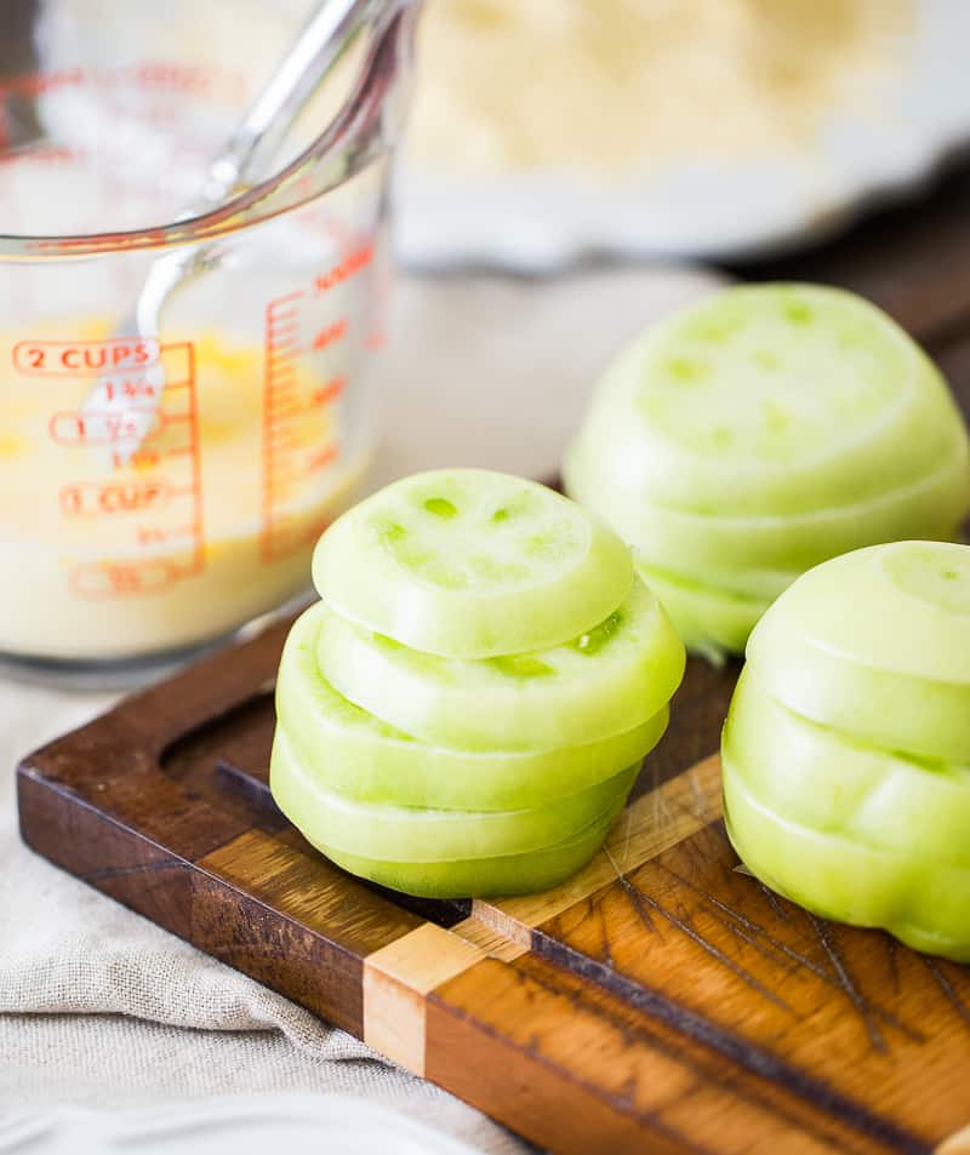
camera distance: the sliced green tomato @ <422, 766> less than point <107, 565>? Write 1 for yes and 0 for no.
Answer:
1
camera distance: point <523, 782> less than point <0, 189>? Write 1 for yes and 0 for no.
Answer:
1
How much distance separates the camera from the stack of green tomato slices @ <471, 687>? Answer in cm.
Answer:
50.3 cm.
